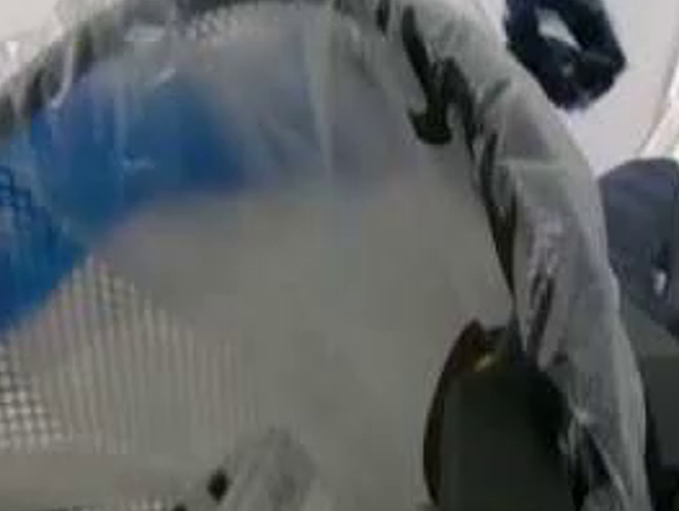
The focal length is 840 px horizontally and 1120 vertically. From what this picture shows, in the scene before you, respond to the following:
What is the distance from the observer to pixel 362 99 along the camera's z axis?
0.14 meters

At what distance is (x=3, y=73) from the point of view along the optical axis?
0.627 ft

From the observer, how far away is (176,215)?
0.625 feet

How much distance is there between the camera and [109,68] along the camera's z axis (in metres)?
0.18

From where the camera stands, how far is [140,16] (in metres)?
0.17
